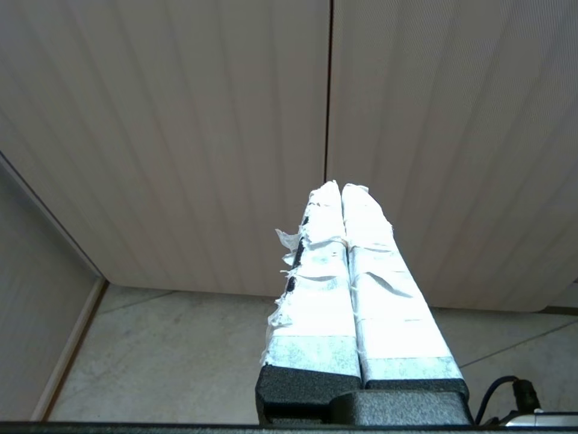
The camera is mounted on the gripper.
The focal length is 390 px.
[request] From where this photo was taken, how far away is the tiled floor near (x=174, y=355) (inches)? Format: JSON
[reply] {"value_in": 29.9}
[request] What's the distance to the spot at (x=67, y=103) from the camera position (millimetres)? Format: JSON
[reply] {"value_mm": 447}
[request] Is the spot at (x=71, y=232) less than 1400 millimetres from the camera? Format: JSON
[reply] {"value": true}
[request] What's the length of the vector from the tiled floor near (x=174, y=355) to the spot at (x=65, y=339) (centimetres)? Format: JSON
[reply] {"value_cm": 20.2}
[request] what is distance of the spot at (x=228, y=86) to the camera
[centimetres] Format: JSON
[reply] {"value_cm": 40.4}
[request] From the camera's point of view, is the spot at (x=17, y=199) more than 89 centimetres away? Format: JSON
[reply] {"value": false}
